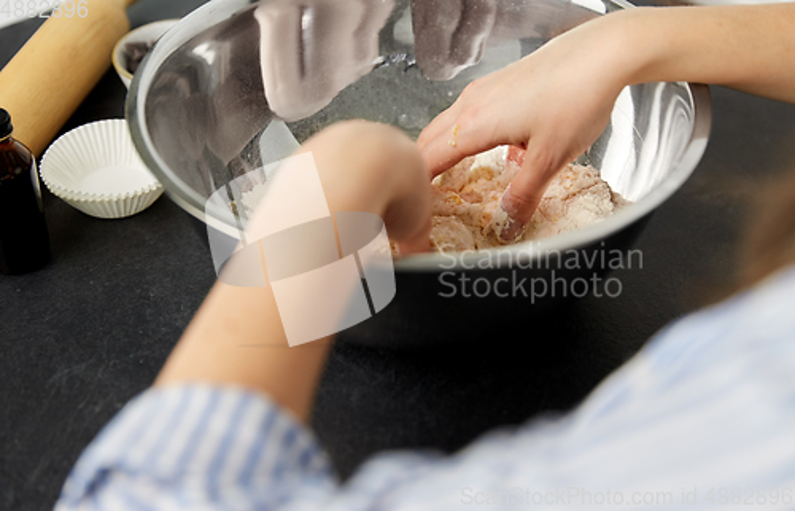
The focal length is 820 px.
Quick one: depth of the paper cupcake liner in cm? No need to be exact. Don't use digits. Forty-eight centimetres.
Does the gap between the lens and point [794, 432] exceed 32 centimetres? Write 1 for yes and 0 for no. 0
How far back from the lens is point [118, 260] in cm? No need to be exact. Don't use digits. Forty-four centimetres.
